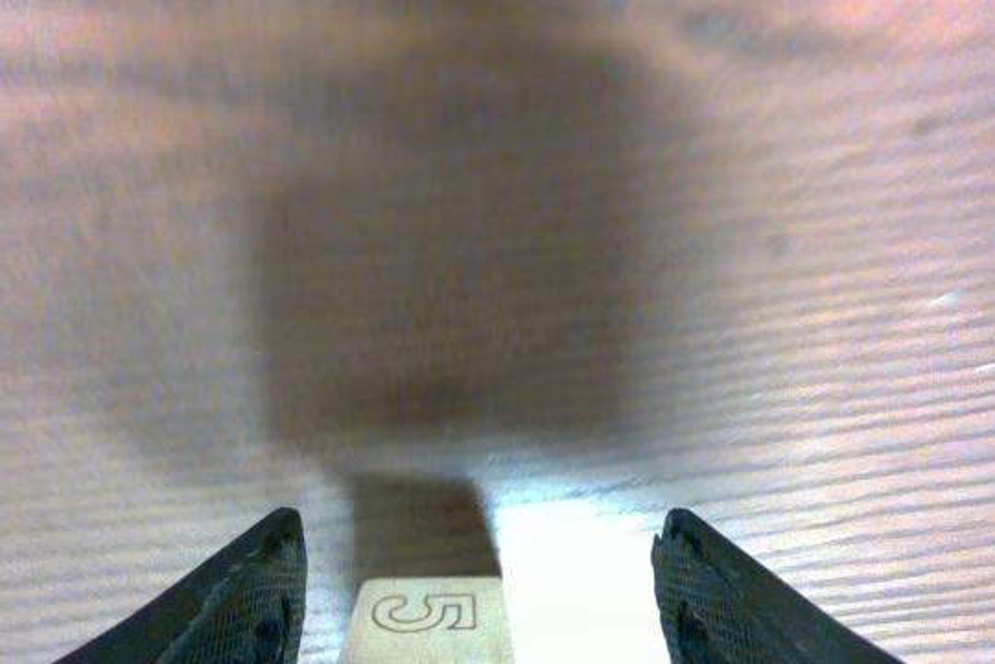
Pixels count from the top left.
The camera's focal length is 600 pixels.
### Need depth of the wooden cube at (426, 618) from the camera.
Roughly 0.109 m.

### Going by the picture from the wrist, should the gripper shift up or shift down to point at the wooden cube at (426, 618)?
Down.

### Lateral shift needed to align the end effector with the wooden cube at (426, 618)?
Left by 0.008 m.

